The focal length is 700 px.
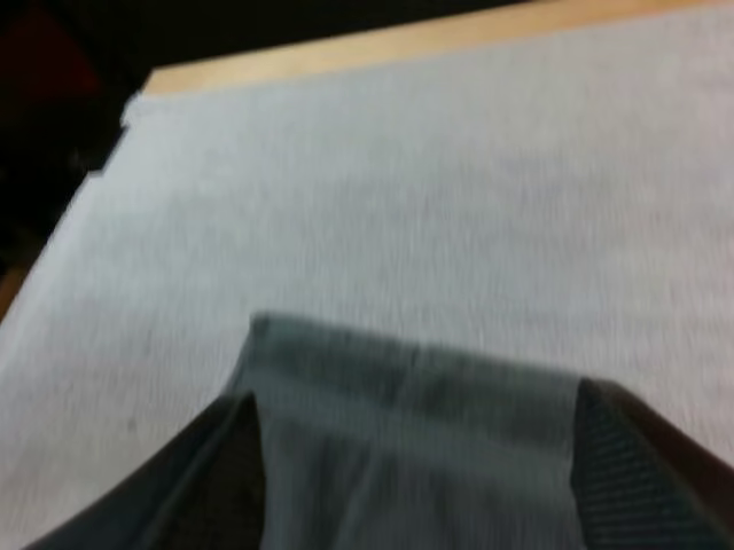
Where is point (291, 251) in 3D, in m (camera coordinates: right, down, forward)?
(-0.065, -0.027, 0.546)

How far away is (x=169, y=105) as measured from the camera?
0.74m

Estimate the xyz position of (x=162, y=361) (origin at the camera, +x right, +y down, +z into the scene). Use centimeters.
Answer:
(-16.7, 6.0, 55.1)

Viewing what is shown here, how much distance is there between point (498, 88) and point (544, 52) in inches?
1.68

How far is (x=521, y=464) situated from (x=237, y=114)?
45.1 cm

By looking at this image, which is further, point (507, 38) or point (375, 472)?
point (507, 38)

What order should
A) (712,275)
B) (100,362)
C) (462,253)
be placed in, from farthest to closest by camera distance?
1. (100,362)
2. (462,253)
3. (712,275)

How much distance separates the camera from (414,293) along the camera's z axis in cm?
47.0

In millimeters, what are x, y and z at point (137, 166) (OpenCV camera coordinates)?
(-242, -121, 715)

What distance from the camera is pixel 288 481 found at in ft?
1.45

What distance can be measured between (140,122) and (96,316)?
24.5 centimetres

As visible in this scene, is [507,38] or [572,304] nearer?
[572,304]

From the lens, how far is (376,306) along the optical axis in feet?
1.57

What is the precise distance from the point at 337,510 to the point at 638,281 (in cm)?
22.0

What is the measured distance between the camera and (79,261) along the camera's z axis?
675 millimetres

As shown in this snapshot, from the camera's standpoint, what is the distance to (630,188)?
43.3cm

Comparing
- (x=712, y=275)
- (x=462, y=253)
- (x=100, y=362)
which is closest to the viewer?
(x=712, y=275)

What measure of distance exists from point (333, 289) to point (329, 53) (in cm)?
26.9

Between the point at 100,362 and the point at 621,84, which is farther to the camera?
the point at 100,362

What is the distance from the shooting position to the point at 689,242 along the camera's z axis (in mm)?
397

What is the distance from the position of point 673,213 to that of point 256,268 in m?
0.31

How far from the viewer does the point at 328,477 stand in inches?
16.95

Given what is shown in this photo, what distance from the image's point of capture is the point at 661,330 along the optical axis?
0.38 meters
